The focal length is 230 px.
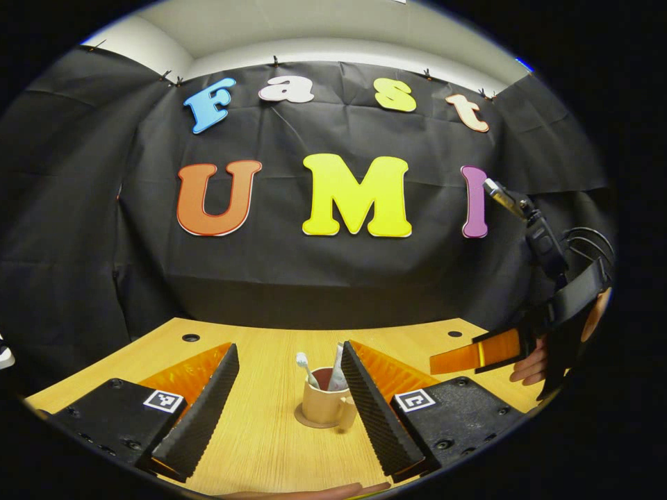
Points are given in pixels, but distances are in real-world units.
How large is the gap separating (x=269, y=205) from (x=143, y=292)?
52.9cm

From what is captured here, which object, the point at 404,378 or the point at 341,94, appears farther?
the point at 341,94

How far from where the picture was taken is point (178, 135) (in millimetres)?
550

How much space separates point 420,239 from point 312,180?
1.339ft

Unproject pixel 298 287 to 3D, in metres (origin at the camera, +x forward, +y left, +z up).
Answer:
(0.635, 0.101, -0.124)

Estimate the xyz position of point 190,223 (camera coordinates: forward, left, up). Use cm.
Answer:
(56.6, 43.0, 9.6)

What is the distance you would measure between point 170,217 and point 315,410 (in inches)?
26.98

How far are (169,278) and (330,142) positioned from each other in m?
0.720

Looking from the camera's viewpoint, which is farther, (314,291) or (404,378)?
(314,291)

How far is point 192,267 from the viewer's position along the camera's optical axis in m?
0.565

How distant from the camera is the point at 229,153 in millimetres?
616

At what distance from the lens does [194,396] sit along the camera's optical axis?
65mm

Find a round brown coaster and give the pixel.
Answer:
[307,422]

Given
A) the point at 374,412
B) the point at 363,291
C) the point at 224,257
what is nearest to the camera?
the point at 374,412

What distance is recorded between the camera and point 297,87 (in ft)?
2.169

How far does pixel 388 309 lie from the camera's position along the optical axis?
2.260 ft

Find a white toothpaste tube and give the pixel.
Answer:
[337,377]

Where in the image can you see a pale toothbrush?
(303, 364)

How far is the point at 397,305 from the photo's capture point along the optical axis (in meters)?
0.693

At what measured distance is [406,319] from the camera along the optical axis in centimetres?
70.0
